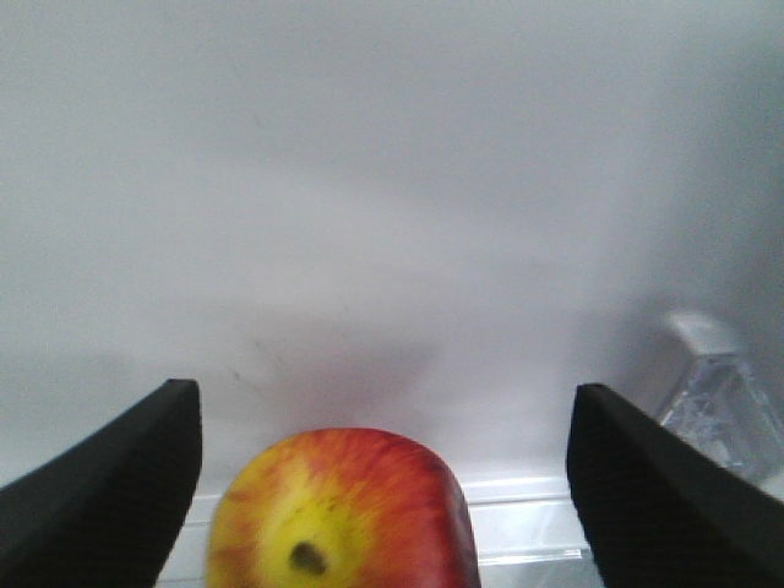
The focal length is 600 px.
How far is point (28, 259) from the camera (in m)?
0.16
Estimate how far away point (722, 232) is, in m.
0.17
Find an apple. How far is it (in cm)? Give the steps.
Location: (336, 507)
Opposite edges: (217, 508), (466, 508)
Size in the image = 466 - 217 = 249 px
True size ≈ 6.6 cm
Depth = focal length * true size / size in the image = 600 * 6.6 / 249 = 15.9 cm
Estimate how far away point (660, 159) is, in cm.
16.0
